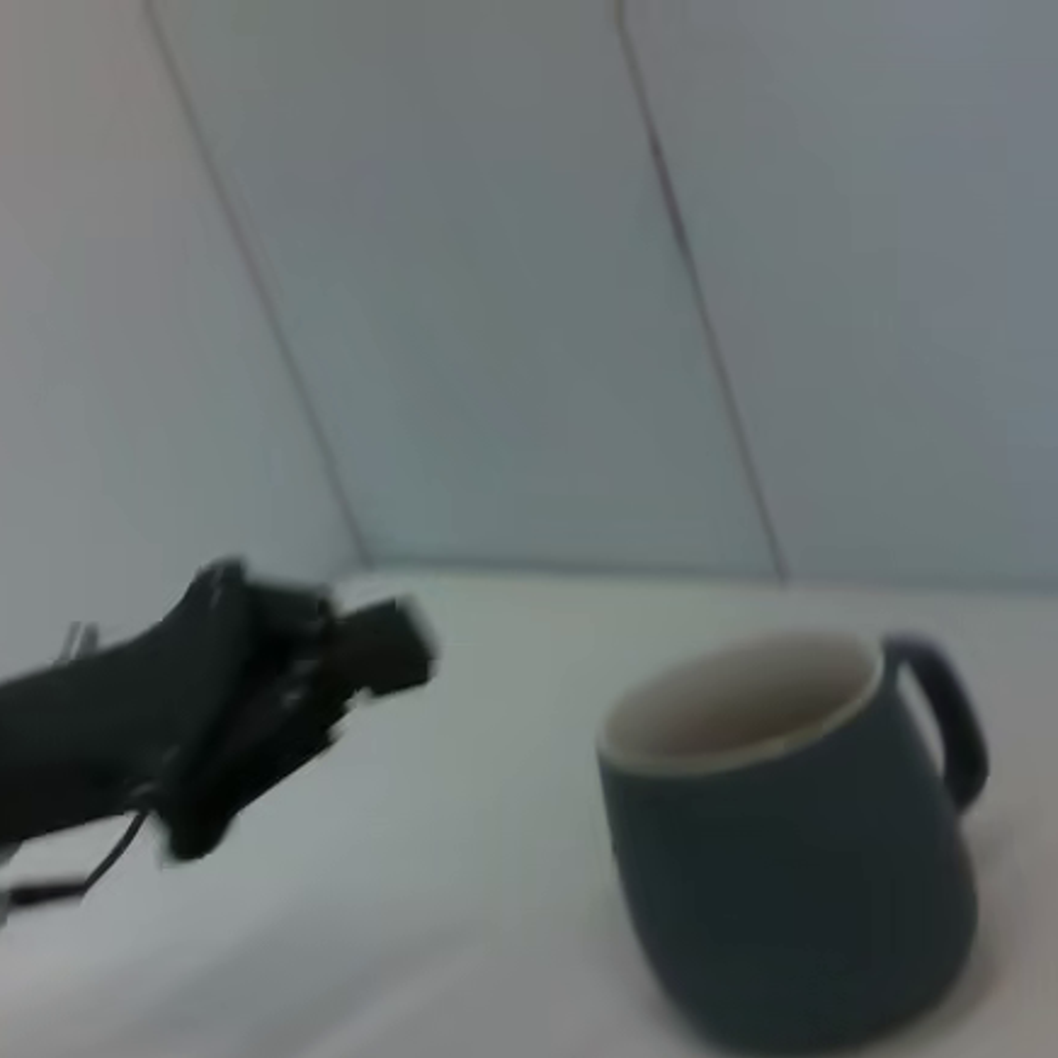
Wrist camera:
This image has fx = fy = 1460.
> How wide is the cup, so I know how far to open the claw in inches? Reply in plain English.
Around 3.6 inches across.
